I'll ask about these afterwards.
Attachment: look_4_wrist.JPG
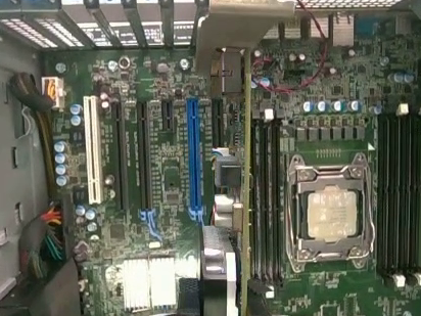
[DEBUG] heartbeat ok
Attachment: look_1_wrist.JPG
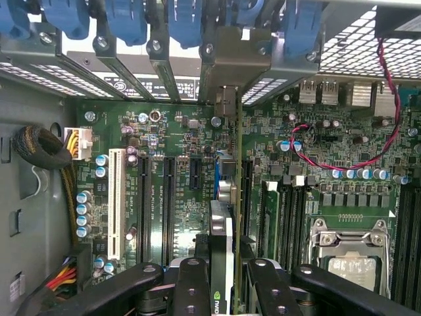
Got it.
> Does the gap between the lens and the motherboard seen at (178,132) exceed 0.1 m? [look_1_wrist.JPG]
Yes
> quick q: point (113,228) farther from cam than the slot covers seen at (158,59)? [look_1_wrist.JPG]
Yes
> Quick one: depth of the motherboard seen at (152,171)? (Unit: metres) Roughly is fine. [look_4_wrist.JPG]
Approximately 0.34 m.
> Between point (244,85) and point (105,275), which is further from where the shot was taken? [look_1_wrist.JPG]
Point (105,275), I'd say.
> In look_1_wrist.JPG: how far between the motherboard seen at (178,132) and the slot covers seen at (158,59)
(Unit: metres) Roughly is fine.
Best guess: 0.11 m.
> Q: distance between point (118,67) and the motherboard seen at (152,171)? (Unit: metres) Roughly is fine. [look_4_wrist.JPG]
About 0.09 m, straight-line.
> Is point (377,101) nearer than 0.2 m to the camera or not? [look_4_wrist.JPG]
No
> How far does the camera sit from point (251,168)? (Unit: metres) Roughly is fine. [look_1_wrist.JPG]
I'd estimate 0.21 m.
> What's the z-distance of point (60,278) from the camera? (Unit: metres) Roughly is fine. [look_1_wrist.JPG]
0.18 m or so.
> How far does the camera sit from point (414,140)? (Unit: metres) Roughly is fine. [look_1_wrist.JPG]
0.22 m.
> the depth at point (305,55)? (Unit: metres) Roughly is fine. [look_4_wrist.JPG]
0.34 m, roughly.
